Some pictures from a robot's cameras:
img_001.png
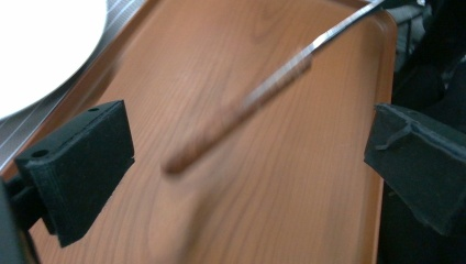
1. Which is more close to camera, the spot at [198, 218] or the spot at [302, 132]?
the spot at [198, 218]
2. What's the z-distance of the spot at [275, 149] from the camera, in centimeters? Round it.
20 cm
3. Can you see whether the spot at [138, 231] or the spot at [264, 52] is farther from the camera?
the spot at [264, 52]
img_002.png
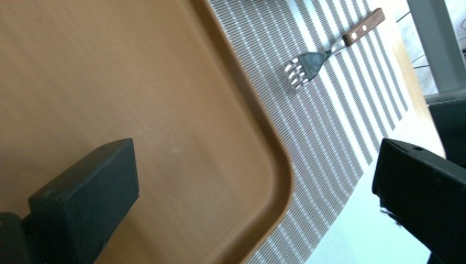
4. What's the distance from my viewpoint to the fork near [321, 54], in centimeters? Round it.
21 cm
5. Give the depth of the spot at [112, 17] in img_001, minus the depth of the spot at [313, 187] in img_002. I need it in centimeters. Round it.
6 cm
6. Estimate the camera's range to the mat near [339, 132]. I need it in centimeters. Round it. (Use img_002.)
22 cm
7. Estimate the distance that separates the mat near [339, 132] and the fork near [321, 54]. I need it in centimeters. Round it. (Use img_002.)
7 cm
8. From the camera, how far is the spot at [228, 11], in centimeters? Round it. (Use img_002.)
16 cm
